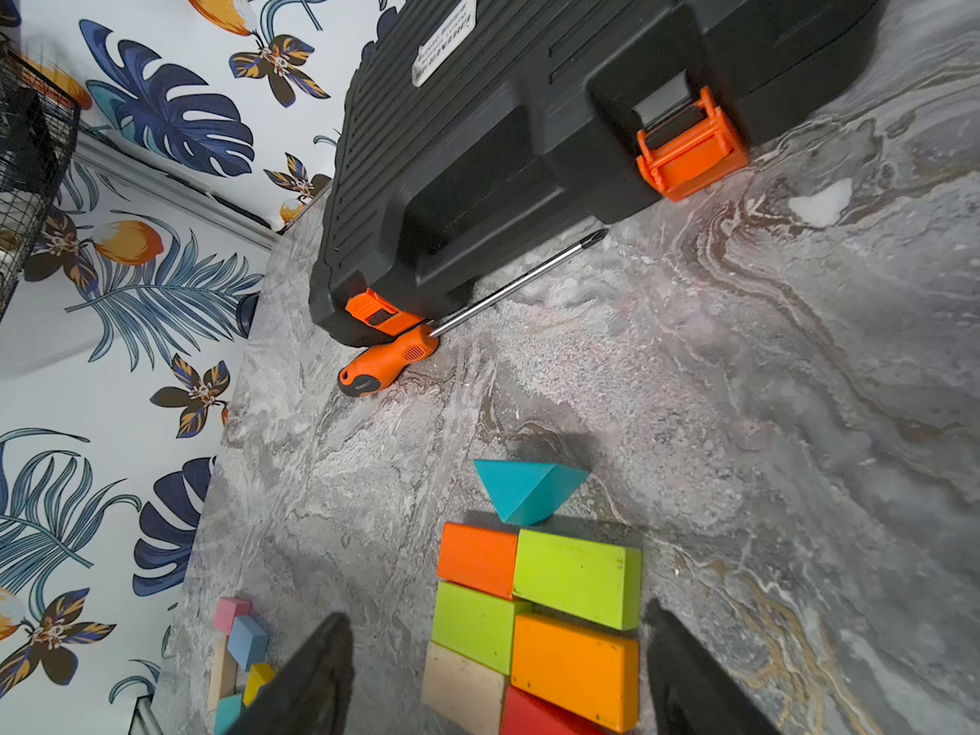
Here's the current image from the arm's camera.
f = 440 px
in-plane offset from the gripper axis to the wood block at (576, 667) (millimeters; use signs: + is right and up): +31, -97
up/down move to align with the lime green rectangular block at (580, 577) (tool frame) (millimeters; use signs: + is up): -71
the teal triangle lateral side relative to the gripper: right
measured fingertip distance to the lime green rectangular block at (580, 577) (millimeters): 110
